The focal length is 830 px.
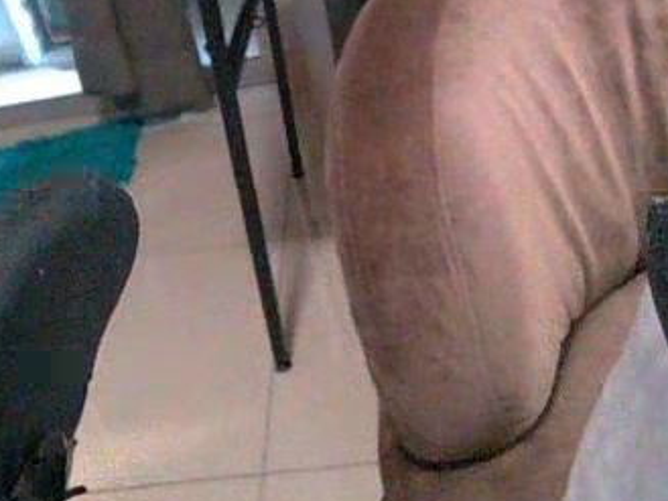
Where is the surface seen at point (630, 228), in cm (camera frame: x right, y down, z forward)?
(26.0, -2.1, 73.4)

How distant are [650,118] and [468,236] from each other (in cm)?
25.9

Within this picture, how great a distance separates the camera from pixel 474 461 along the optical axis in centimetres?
64.4

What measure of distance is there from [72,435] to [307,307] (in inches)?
51.18

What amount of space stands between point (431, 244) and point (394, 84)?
127 millimetres

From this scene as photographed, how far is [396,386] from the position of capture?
59.0 centimetres

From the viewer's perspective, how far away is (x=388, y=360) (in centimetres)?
58.1

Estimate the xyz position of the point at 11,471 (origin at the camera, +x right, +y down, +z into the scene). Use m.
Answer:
(-0.027, 0.019, 0.073)

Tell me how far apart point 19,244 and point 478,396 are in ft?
1.773

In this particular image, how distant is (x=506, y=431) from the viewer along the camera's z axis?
2.035 ft

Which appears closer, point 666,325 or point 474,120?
point 666,325

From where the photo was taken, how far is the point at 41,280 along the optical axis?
0.248 ft

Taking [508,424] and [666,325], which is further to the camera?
[508,424]

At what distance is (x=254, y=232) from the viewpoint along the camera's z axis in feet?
3.753

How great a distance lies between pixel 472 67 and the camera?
2.034 ft

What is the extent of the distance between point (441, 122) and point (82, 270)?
1.700 feet

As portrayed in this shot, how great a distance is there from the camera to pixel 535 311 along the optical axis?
614 millimetres

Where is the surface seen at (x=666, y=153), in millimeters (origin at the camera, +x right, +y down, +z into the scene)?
(293, -86, 727)

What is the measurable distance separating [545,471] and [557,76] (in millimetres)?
308

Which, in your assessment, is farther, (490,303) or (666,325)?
(490,303)

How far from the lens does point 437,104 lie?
1.936 feet
